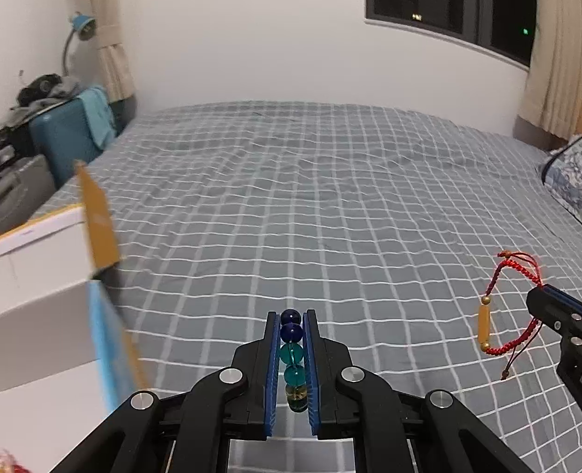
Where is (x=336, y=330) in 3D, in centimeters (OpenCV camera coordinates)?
(5.5, 11.3, 32.8)

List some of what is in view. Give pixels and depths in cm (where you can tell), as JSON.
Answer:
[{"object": "blue lamp", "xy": [80, 27]}, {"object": "grey checked sheet", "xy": [315, 208], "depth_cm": 57.6}]

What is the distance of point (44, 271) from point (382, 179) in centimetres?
76.7

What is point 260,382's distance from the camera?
0.238ft

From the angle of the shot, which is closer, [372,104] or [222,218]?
[222,218]

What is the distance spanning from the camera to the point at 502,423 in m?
0.206

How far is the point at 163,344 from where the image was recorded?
30.2 cm

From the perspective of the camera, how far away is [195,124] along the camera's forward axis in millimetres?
917

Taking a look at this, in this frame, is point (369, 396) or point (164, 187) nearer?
point (369, 396)

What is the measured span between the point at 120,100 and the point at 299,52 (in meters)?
0.730

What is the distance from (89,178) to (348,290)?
374 mm

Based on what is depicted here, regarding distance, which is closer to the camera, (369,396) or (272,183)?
(369,396)

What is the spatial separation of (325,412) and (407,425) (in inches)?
0.86

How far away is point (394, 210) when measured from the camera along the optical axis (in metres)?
0.576

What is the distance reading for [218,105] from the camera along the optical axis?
1.019 meters

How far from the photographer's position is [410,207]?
0.594 meters

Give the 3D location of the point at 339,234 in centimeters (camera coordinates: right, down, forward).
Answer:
(8.6, -0.5, 50.2)

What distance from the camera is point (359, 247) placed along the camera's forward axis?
0.470 metres
